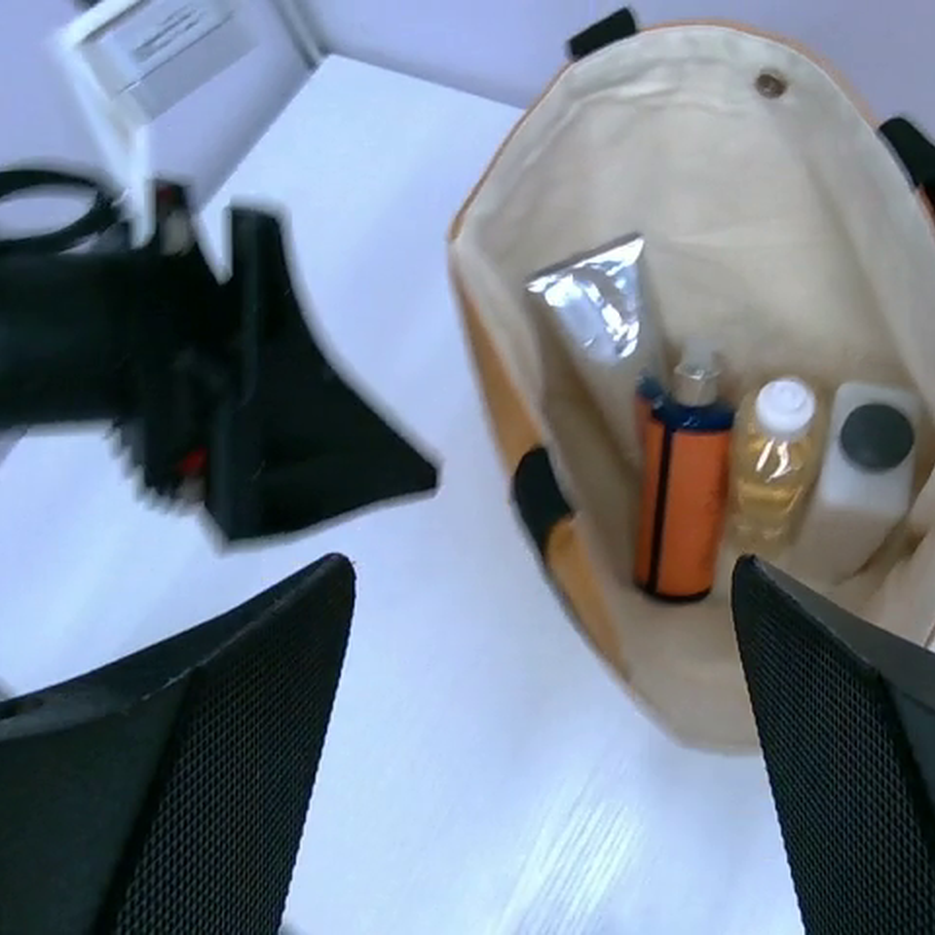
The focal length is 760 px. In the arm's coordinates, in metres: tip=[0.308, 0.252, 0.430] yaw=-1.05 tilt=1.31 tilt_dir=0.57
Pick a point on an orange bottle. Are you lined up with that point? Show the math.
Orange bottle: at (690, 419)
Where the gripper would land if lowered straight down: (661, 735)
Gap right in the image ≈ 0.036 m
Gap up in the image ≈ 0.175 m
Image right, in the arm's axes = (cos(yaw), sin(yaw)) = (cos(-1.05), sin(-1.05)) = (0.498, -0.867)
Image up, in the arm's axes = (-sin(yaw), cos(yaw)) = (0.867, 0.498)
Move = gap right × image right + gap up × image up = 0.036 × (0.498, -0.867) + 0.175 × (0.867, 0.498) = (0.170, 0.056) m
Target = tip + move = (0.308, 0.252) + (0.170, 0.056) = (0.478, 0.308) m
Distance to move = √(0.170² + 0.056²) = 0.179 m
Lined up (within 0.02 m)? 0.179 ≥ 0.02, so no
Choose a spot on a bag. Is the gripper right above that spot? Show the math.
Bag: at (799, 252)
Where the gripper would land if lowered straight down: (661, 735)
Gap right in the image ≈ 0.098 m
Gap up in the image ≈ 0.218 m
Image right, in the arm's axes = (cos(yaw), sin(yaw)) = (cos(-1.05), sin(-1.05)) = (0.498, -0.867)
Image up, in the arm's axes = (-sin(yaw), cos(yaw)) = (0.867, 0.498)
Move = gap right × image right + gap up × image up = 0.098 × (0.498, -0.867) + 0.218 × (0.867, 0.498) = (0.238, 0.024) m
Target = tip + move = (0.308, 0.252) + (0.238, 0.024) = (0.546, 0.276) m
Distance to move = √(0.238² + 0.024²) = 0.239 m
Lined up (within 0.02 m)? 0.239 ≥ 0.02, so no
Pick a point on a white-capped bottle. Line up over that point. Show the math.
White-capped bottle: at (772, 439)
Where the gripper would land if lowered straight down: (661, 735)
Gap right in the image ≈ 0.078 m
Gap up in the image ≈ 0.138 m
Image right, in the arm's axes = (cos(yaw), sin(yaw)) = (cos(-1.05), sin(-1.05)) = (0.498, -0.867)
Image up, in the arm's axes = (-sin(yaw), cos(yaw)) = (0.867, 0.498)
Move = gap right × image right + gap up × image up = 0.078 × (0.498, -0.867) + 0.138 × (0.867, 0.498) = (0.158, 0.001) m
Target = tip + move = (0.308, 0.252) + (0.158, 0.001) = (0.466, 0.253) m
Distance to move = √(0.158² + 0.001²) = 0.158 m
Lined up before moving (within 0.02 m)? 0.158 ≥ 0.02, so no
